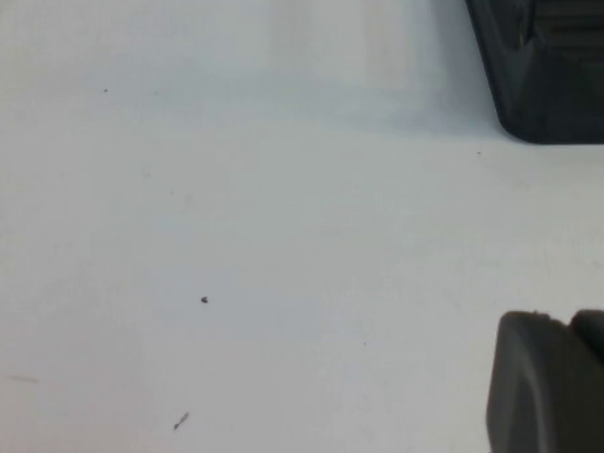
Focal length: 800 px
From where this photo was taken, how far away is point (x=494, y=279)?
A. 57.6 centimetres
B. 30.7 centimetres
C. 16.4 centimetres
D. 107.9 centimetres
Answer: B
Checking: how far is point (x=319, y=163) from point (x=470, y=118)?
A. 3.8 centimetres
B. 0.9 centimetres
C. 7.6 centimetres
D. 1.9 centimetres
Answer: C
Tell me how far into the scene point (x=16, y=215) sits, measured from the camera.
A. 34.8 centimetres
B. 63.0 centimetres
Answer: A
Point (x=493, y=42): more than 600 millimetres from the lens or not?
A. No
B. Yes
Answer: A
